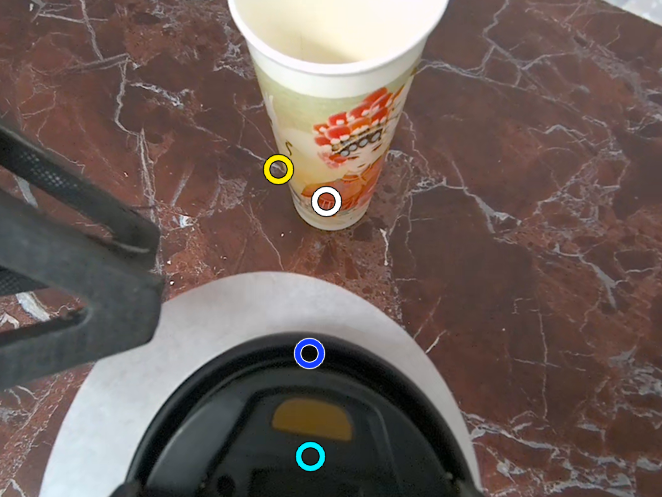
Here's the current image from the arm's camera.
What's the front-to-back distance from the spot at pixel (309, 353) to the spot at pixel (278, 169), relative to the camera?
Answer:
Around 232 mm.
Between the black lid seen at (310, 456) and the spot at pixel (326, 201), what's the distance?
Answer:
Around 193 mm.
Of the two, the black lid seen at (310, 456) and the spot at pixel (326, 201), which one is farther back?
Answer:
The spot at pixel (326, 201).
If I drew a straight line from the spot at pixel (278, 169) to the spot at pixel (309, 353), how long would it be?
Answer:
Around 249 mm.
